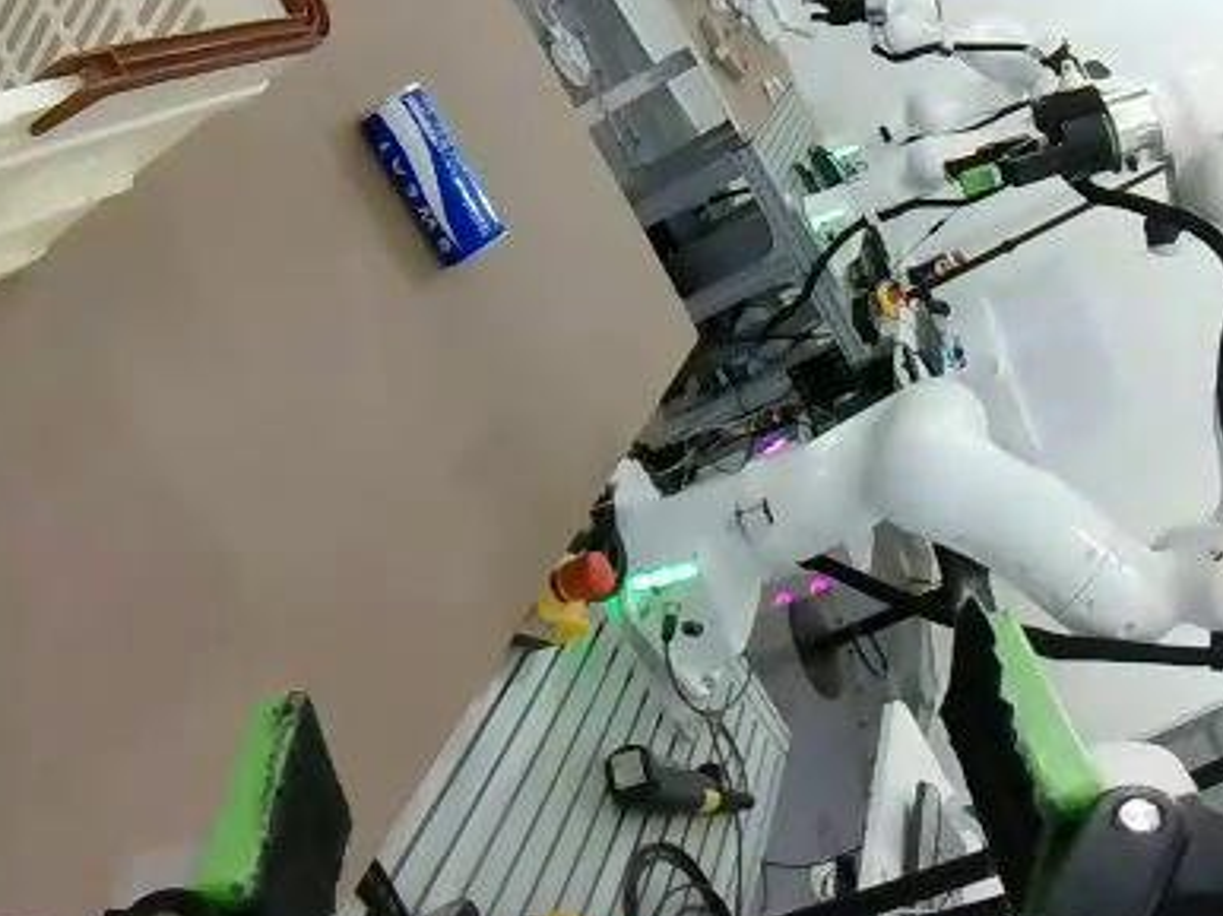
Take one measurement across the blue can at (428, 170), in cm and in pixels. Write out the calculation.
Real size ≈ 12.6 cm
Endpoints: (389, 102), (475, 250)
Apparent size = √((475 − 389)² + (250 − 102)²) = 171 px
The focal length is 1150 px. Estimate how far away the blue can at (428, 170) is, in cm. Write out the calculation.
Distance = focal length × real size ÷ apparent size = 1150 × 12.6 ÷ 171 = 84.7 cm
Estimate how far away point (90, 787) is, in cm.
42.9
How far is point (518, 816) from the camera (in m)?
0.885
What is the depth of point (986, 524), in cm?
100.8
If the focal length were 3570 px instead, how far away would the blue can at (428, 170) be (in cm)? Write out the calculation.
Distance = focal length × real size ÷ apparent size = 3570 × 12.6 ÷ 171 = 263.1 cm
